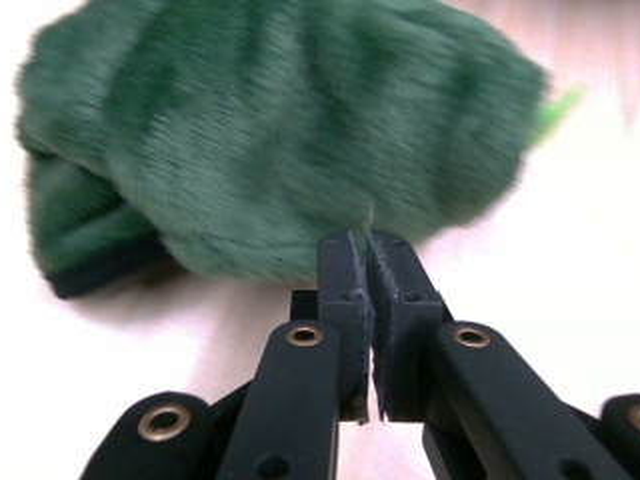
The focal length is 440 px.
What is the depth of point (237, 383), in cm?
13.3
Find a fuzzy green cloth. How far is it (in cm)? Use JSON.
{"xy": [243, 125], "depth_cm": 10.7}
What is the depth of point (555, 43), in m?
0.219
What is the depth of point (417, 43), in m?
0.096
